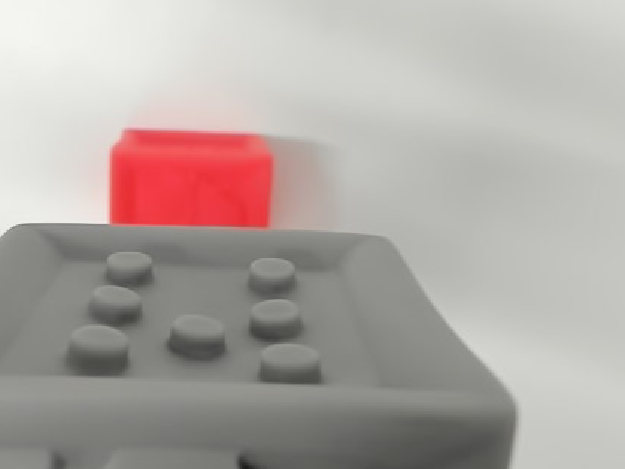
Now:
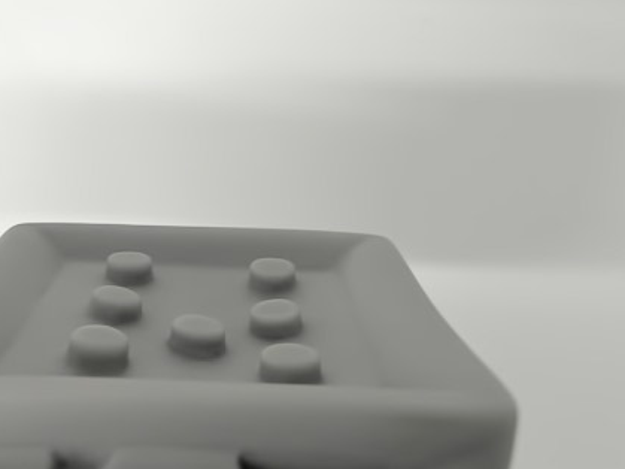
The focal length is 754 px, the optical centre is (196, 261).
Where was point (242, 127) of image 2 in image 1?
[577, 273]
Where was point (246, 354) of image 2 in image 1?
moved
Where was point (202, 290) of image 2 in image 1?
moved
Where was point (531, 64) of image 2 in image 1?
out of view
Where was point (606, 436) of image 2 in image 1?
out of view
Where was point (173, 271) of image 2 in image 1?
moved
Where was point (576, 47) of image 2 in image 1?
out of view
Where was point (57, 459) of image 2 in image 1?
moved
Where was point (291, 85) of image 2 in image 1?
out of view
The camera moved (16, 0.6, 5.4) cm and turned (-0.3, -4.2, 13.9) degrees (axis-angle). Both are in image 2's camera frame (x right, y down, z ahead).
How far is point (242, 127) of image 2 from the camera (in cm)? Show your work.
Same point in image 1: (577, 273)
Lens distortion: small
Corrected for the turn = (577, 273) rotated by (0.3, 4.2, -13.9) degrees = (640, 167)
Parallax in x = 640 - 242 = 398 px
Pixels from centre = 640 - 196 = 444 px
Depth = (focal length · move right - pixels from centre · move ahead) / parallax = (754 · 16 - 444 · 5.4) / 398 = (12064 - 2397.6) / 398 = 9666.4 / 398 = 24.3 cm
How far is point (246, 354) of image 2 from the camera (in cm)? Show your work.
Same point in image 1: it moved, so can't triangulate
Depth ≈ 8.1 cm
